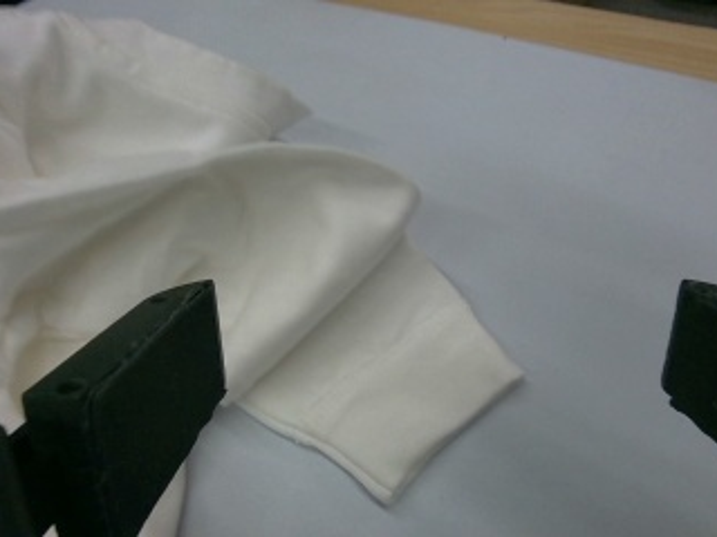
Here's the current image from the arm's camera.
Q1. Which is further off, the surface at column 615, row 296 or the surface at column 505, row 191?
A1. the surface at column 505, row 191

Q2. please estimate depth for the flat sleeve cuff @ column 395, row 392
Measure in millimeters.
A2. 150 mm

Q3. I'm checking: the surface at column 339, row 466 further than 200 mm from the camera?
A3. nope

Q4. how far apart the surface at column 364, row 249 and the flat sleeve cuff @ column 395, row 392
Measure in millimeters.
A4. 50 mm

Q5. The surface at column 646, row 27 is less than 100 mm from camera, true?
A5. nope

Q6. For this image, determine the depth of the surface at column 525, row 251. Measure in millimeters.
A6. 185 mm

